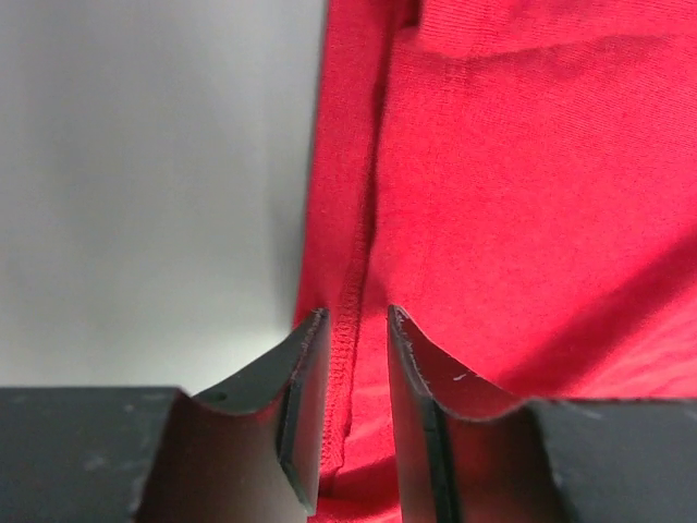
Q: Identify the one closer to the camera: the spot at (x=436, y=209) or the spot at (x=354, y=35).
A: spot at (x=354, y=35)
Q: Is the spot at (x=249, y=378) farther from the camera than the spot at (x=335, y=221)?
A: no
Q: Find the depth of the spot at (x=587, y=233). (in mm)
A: 164
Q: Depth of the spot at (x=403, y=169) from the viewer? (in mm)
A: 127
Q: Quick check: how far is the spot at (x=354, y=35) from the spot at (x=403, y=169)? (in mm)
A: 39
